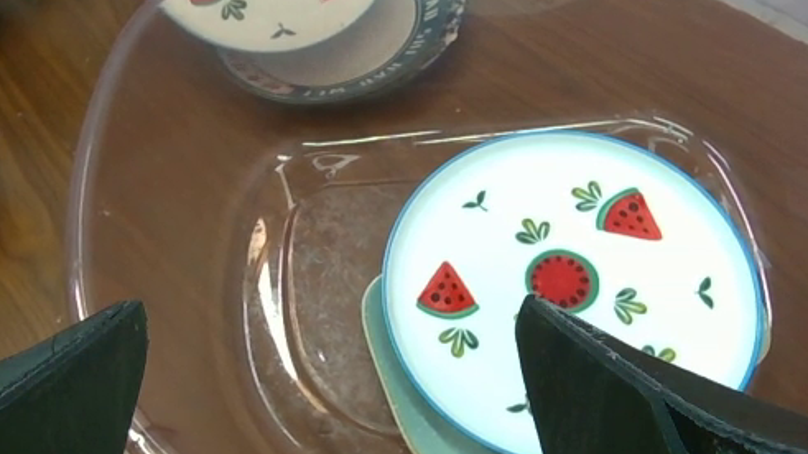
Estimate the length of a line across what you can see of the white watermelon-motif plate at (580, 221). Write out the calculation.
True size: about 20.8 cm
Edge pixels: (395, 348), (730, 222)
Apparent size = sqrt((730 - 395)^2 + (348 - 222)^2) = 358 px
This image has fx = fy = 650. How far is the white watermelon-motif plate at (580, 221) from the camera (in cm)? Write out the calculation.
Distance from the camera = focal length * true size / apparent size = 650 * 20.8 / 358 = 37.8 cm
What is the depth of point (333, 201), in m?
0.473
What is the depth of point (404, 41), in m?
0.483
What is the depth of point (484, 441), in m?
0.335
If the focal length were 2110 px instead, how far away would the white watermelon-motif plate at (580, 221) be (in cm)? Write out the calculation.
Distance from the camera = focal length * true size / apparent size = 2110 * 20.8 / 358 = 122.6 cm
